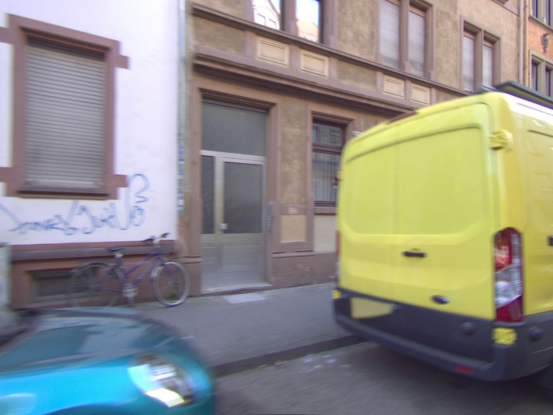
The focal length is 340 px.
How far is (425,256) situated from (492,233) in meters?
0.52

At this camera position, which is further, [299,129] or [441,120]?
[299,129]

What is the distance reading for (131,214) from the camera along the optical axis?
5464mm

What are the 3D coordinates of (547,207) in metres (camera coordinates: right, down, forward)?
(2.13, 0.00, 2.61)

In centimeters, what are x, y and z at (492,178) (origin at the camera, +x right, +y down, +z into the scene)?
(156, -20, 241)

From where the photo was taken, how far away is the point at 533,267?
2.46 m

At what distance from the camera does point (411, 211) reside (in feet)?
9.58

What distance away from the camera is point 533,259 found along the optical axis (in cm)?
246

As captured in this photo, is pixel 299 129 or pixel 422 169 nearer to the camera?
pixel 422 169

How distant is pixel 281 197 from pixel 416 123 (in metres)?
4.05

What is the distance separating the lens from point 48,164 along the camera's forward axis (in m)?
5.10

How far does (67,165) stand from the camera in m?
5.22

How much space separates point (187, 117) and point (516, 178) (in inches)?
193

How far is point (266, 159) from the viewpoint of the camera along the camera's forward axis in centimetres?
671

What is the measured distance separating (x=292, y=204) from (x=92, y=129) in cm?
371

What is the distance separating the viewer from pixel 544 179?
8.68ft

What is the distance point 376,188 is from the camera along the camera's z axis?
10.7ft

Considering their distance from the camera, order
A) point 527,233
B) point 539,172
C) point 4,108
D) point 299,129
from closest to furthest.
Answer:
point 527,233 < point 539,172 < point 4,108 < point 299,129

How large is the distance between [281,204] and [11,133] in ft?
14.1

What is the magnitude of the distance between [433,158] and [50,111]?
526cm

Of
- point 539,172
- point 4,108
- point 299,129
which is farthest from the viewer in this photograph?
point 299,129

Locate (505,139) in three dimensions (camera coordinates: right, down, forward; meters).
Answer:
(1.66, -0.47, 2.42)
